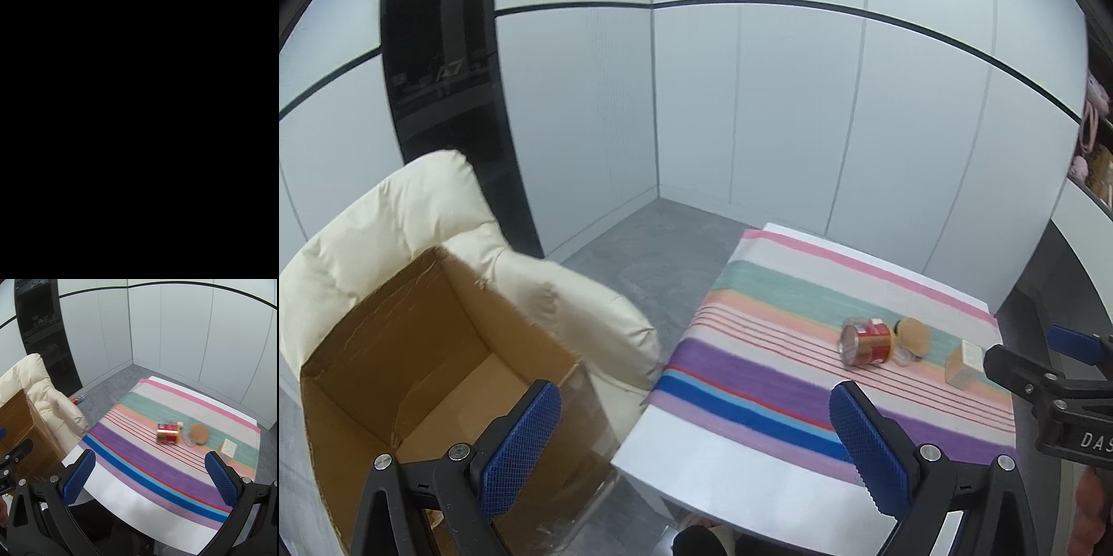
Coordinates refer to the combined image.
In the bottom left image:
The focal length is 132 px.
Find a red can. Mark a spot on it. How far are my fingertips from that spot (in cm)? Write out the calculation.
Where the fingertips would meet: at (150, 449), depth: about 12.9 cm
Red can: at (168, 433), depth: about 34.6 cm
Forward = object depth - fingertip depth = 34.6 - 12.9 = 21.7 cm
Right of the fingertips: about 5.1 cm
Down from the fingertips: about 1.8 cm
Distance = sqrt(forward^2 + right^2 + down^2) = sqrt(21.7^2 + 5.1^2 + 1.8^2) = 22.4 cm
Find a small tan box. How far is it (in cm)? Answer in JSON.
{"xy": [227, 449], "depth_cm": 30.1}
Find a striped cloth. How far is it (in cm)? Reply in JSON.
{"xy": [127, 460], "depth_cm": 34.5}
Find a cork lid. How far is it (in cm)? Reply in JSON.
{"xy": [199, 433], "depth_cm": 36.5}
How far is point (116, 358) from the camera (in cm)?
137.3
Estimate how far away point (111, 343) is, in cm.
120.8
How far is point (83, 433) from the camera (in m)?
0.416
